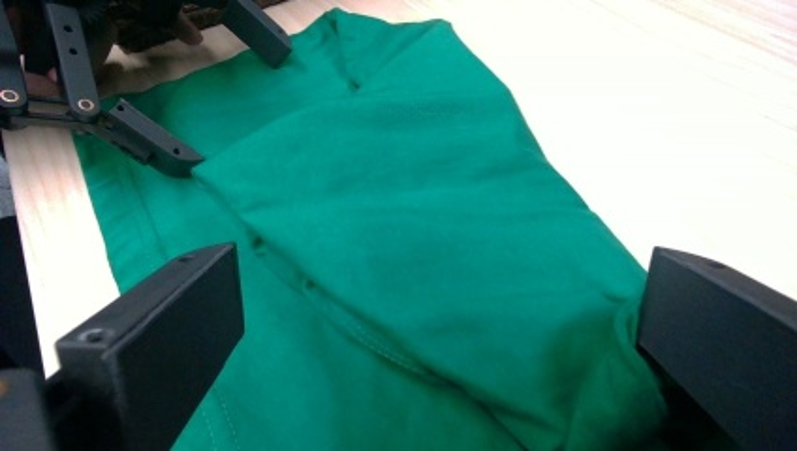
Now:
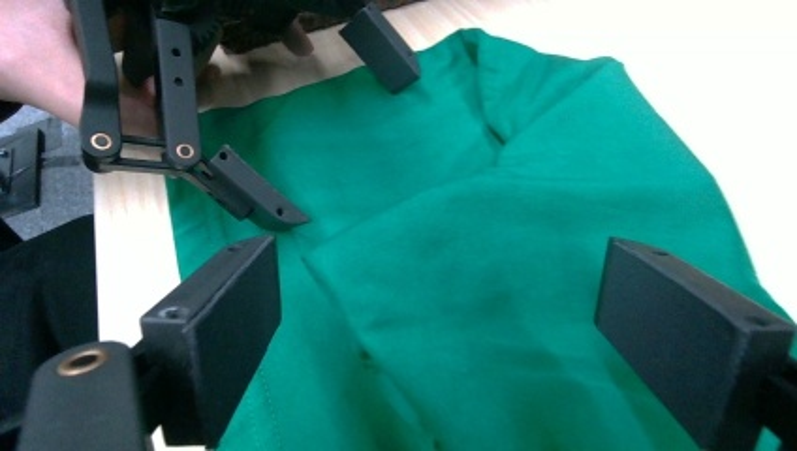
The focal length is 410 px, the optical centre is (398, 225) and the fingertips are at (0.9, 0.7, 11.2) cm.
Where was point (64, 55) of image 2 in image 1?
out of view
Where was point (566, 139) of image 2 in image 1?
[406, 79]
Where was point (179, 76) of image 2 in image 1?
[73, 47]
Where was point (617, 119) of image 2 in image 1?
[442, 60]
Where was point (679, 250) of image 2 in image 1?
[474, 134]
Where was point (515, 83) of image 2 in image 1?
[369, 46]
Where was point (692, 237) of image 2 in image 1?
[486, 125]
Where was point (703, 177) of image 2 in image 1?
[501, 89]
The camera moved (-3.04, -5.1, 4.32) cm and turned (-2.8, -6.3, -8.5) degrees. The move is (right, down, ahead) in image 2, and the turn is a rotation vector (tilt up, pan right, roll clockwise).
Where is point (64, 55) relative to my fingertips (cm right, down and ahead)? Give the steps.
Match in image 1: out of view, so can't triangulate
Estimated depth ≈ 14.6 cm
Right of the camera = (x - centre x) · depth / focal length = (64 - 398) · 14.6 / 410 = -11.9 cm
Down from the camera = (y - centre y) · depth / focal length = (55 - 225) · 14.6 / 410 = -6.1 cm
Offset = (right, down, depth) - fingertips = (-11.9, -6.1, 14.6) - (0.9, 0.7, 11.2) = (-12.8, -6.8, 3.4) cm
Between the fingers? no
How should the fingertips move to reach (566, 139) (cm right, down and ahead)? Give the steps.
Match in image 1: (406, 79)
Lens distortion: small
With the camera's turn undone = (406, 79) rotated by (2.8, 6.3, 8.5) degrees = (476, 61)
Shift in x = 476 - 566 = -90 px
Pixels from centre = 476 - 398 = 78 px
Depth = (focal length · move right - pixels from centre · move ahead) / shift = (410 · (-3.04) - 78 · 4.32) / (-90) = (-1246.4 - 336.96) / (-90) = -1583.36 / (-90) = 17.6 cm
Right of the camera = (x - centre x) · depth / focal length = (566 - 398) · 17.6 / 410 = 7.2 cm
Down from the camera = (y - centre y) · depth / focal length = (139 - 225) · 17.6 / 410 = -3.7 cm
Offset = (right, down, depth) - fingertips = (7.2, -3.7, 17.6) - (0.9, 0.7, 11.2) = (6.3, -4.4, 6.4) cm
Between the fingers? no
